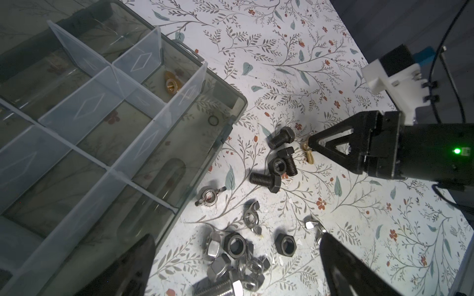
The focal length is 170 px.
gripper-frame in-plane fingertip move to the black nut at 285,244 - 6.4 centimetres to the right, then 11.5 centimetres down
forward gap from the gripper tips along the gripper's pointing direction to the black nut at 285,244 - 7.8 centimetres
